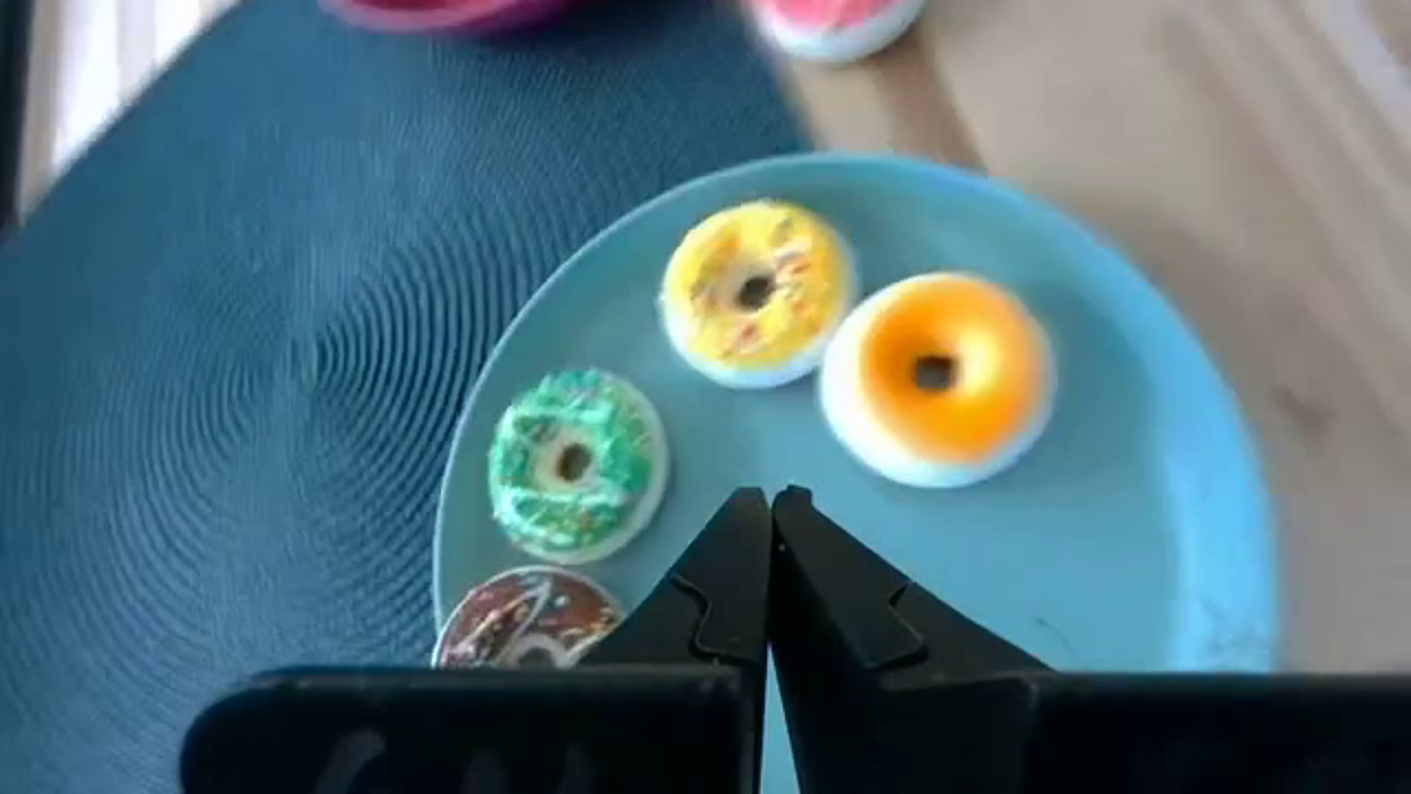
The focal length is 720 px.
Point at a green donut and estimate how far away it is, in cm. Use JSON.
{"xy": [580, 442], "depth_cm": 18.8}
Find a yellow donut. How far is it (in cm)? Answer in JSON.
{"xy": [757, 290], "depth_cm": 17.9}
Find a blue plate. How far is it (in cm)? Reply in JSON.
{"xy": [1099, 552], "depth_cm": 15.6}
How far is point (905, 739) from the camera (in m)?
0.053
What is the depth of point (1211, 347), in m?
0.161
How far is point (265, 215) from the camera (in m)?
0.283
